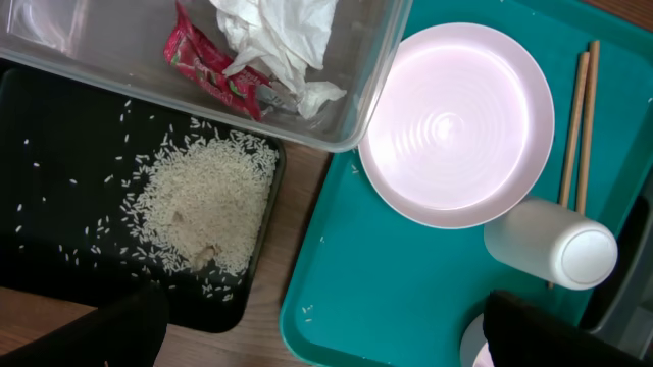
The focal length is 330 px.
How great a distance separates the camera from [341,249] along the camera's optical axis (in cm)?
32.9

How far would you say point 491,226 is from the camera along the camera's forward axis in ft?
1.079

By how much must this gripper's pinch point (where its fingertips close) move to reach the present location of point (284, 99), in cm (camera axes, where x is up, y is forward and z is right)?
(10.0, 16.3, -3.3)

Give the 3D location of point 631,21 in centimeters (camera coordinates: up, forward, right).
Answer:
(15.9, 32.1, 29.6)

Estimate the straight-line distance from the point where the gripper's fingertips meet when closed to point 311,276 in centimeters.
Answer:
24.3

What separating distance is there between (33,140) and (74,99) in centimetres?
5.3

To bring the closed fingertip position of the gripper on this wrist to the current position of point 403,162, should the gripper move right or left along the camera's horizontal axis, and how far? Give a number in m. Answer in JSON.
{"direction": "right", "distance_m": 0.073}

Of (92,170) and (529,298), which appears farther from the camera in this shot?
(529,298)

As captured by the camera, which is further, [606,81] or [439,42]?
[606,81]

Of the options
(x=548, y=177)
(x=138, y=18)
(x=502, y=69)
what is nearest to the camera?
(x=138, y=18)

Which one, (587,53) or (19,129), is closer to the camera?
(19,129)

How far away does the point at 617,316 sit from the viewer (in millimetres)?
320

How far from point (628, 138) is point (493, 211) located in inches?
6.60

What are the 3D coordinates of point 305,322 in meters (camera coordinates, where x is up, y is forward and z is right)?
(-0.140, 0.336, -0.023)

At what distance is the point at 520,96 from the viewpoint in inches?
12.58

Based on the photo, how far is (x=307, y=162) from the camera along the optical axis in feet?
1.046

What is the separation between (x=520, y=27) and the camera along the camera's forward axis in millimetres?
315

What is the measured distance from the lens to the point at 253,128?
0.703ft

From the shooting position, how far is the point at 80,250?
30.9 centimetres

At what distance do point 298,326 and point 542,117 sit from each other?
316 mm

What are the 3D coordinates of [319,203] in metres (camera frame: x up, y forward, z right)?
(-0.018, 0.309, -0.008)

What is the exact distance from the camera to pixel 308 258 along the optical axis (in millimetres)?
325

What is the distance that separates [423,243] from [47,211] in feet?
1.179

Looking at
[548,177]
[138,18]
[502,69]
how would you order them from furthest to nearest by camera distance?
[548,177] > [502,69] > [138,18]

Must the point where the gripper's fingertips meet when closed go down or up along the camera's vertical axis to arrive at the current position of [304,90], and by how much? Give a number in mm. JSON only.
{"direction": "up", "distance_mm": 111}

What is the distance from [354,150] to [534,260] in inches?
7.10

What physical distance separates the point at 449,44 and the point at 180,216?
299 mm
